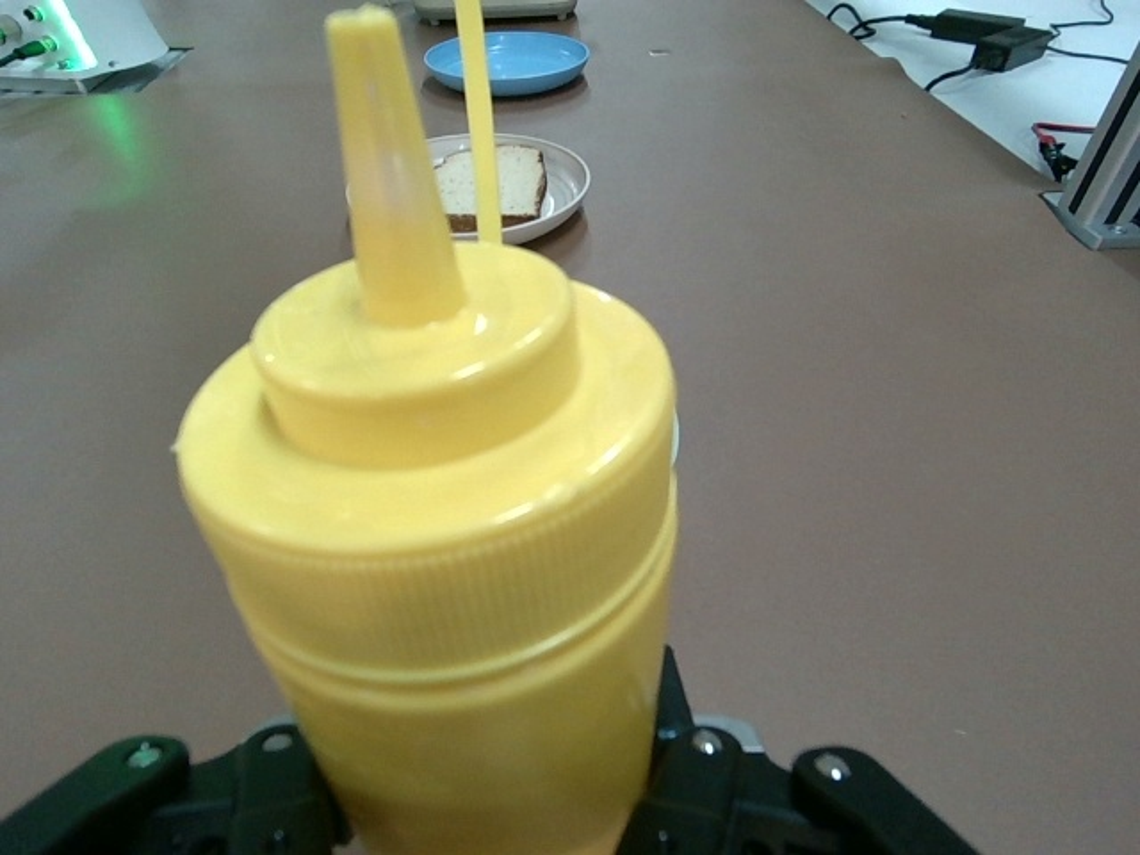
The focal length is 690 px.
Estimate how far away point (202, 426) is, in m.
0.07
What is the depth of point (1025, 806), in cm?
23.9
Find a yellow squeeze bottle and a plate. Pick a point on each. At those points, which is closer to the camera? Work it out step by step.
Yellow squeeze bottle: at (424, 471), depth ≈ 6.8 cm
Plate: at (528, 63), depth ≈ 84.5 cm
Compare the depths: 6.8 < 84.5
Answer: yellow squeeze bottle
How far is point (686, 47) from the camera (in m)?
0.93
